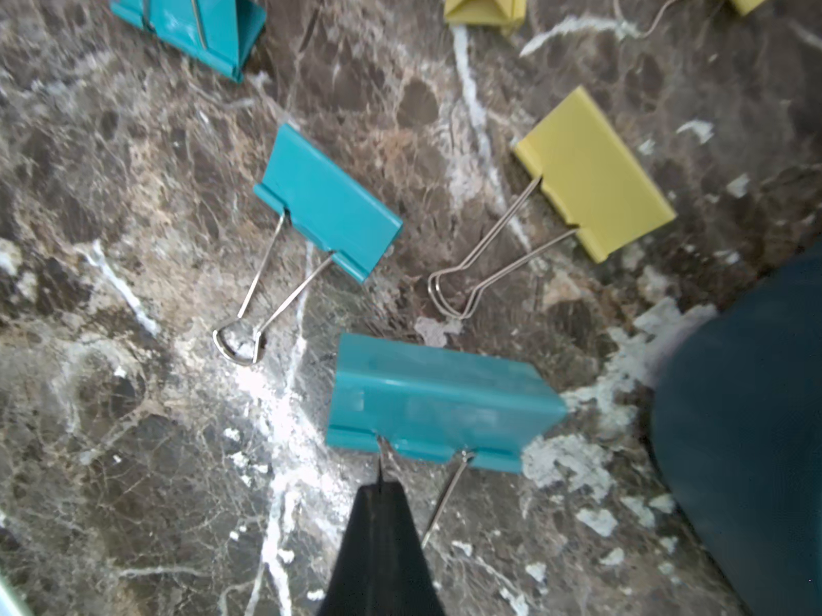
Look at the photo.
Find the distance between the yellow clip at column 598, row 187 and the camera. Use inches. Estimated at 5 inches.
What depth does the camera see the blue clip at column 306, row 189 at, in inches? I'd estimate 5 inches.
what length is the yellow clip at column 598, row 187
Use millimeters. It comes to about 50 millimeters.
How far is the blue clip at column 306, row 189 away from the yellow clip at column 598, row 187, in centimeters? Close to 10 centimeters.
